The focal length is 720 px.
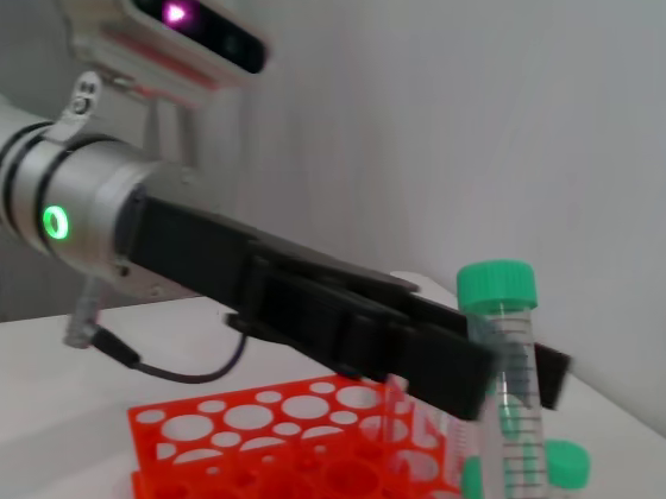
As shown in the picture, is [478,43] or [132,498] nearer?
[132,498]

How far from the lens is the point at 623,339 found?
55.8cm

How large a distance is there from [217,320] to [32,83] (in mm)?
711

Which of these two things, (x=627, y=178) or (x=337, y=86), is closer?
(x=627, y=178)

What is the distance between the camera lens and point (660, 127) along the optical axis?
50.6cm

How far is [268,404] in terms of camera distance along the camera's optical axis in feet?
1.453

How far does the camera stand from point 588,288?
58.4cm

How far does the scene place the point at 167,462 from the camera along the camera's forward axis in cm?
40.2

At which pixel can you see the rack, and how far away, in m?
(250, 442), 0.422 m

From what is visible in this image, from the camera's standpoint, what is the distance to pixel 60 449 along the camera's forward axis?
1.540 feet

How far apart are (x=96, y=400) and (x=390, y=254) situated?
1.345ft

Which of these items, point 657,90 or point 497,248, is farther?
point 497,248

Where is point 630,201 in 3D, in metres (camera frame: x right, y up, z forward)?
(0.221, 0.036, 0.536)

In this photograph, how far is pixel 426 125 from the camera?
750 millimetres

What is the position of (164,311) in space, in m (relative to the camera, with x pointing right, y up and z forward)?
(-0.155, -0.058, 0.669)

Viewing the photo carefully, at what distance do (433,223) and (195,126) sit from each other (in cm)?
77.0

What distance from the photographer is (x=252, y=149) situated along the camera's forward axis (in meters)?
1.165

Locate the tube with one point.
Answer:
(504,417)

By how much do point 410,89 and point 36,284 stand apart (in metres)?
0.821
